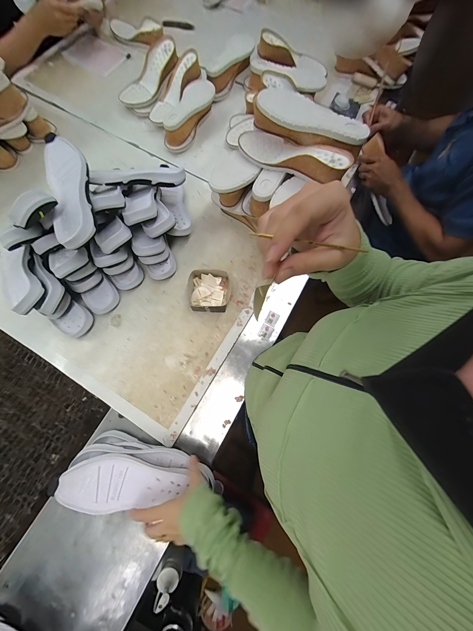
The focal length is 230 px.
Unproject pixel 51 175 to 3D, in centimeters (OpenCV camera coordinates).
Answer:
(-37.8, -28.7, 46.2)

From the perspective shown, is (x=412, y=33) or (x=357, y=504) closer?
(x=357, y=504)

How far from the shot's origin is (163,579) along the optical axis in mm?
487

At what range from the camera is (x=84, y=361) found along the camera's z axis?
54.5cm

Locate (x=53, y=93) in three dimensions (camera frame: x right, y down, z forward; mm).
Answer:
(-642, -777, 790)

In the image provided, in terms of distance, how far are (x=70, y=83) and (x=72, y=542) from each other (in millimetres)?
1366

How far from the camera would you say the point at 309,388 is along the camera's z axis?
0.228 metres

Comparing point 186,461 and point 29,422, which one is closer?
point 186,461

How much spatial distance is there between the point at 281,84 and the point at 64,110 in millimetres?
737

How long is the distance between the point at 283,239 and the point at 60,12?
48.51 inches

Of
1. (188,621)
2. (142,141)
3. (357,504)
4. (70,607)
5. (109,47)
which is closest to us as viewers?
(357,504)

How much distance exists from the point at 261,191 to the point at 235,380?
0.447 metres

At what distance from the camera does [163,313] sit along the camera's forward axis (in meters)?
0.580

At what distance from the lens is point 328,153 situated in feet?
1.579

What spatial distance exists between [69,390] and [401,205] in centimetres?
104.8

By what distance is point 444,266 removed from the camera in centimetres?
24.2

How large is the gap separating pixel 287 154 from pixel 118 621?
102.5cm

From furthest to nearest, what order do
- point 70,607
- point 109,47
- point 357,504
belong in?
point 109,47 → point 70,607 → point 357,504

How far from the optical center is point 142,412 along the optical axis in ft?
1.690

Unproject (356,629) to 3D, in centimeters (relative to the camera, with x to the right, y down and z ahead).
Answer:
(6.7, 17.4, 12.5)

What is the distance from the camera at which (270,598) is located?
0.270 m

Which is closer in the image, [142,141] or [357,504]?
[357,504]

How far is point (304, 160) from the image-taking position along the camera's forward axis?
47.7cm
